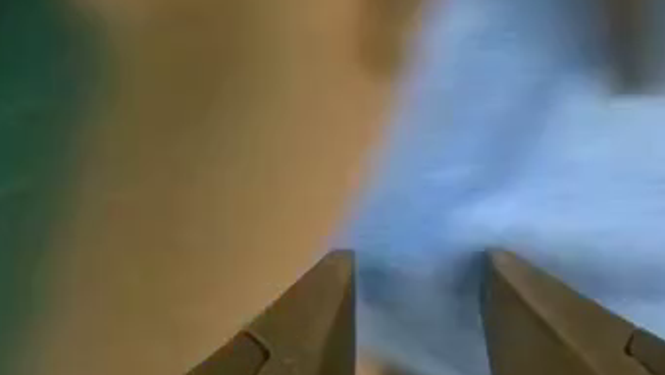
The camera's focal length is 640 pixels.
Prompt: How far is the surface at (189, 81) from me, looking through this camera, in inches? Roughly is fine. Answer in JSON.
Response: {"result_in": 7}

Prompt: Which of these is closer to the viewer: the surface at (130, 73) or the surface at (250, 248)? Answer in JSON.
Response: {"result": "surface at (250, 248)"}

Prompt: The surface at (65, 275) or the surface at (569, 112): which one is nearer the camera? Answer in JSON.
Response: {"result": "surface at (569, 112)"}

